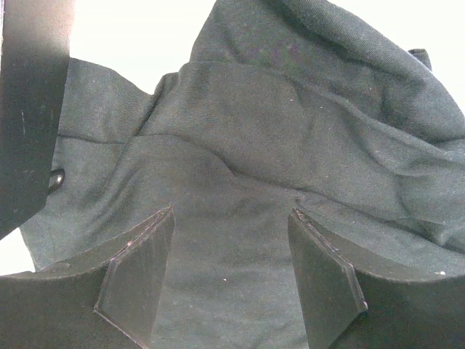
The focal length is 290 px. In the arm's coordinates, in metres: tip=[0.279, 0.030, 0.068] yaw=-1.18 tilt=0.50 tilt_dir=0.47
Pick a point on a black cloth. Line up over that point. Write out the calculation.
Black cloth: at (294, 108)
Going straight down, the gripper lands at: (233, 183)
Offset right in the picture ≈ 0.036 m
Offset up in the picture ≈ 0.048 m
Picture right, in the arm's axes = (cos(yaw), sin(yaw)) = (cos(-1.18), sin(-1.18)) = (0.381, -0.925)
Picture up, in the arm's axes = (-sin(yaw), cos(yaw)) = (0.925, 0.381)
Move = offset right × picture right + offset up × picture up = 0.036 × (0.381, -0.925) + 0.048 × (0.925, 0.381) = (0.058, -0.015) m
Target = tip + move = (0.279, 0.030) + (0.058, -0.015) = (0.337, 0.015) m
Distance to move = √(0.058² + (-0.015)²) = 0.060 m
Already lined up (within 0.02 m)? 0.060 ≥ 0.02, so no
